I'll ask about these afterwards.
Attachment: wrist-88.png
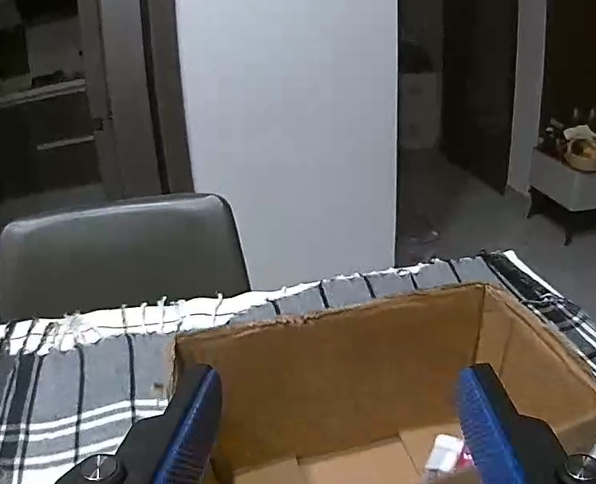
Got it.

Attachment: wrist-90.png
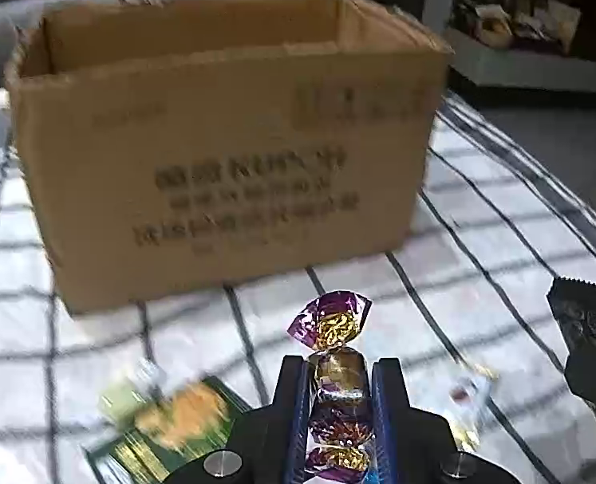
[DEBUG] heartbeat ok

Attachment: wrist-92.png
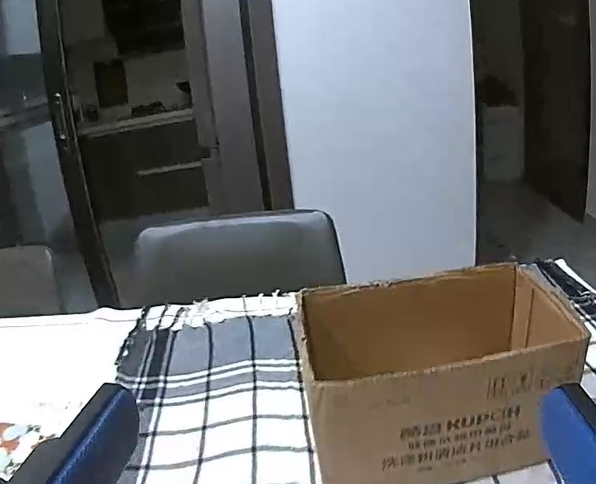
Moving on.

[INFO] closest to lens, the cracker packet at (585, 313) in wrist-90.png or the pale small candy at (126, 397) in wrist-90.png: The cracker packet.
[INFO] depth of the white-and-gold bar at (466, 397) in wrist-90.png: 0.25 meters.
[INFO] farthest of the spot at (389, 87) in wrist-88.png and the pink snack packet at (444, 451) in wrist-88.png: The spot at (389, 87) in wrist-88.png.
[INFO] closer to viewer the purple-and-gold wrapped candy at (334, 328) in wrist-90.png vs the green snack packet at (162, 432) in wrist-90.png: The purple-and-gold wrapped candy.
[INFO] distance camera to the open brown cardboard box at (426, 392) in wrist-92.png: 0.35 meters.
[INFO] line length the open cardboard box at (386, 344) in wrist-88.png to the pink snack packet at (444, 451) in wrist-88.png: 0.11 meters.
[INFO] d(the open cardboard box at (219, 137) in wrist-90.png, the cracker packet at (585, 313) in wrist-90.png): 0.18 meters.
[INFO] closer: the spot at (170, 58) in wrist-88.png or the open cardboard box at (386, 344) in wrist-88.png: The open cardboard box at (386, 344) in wrist-88.png.
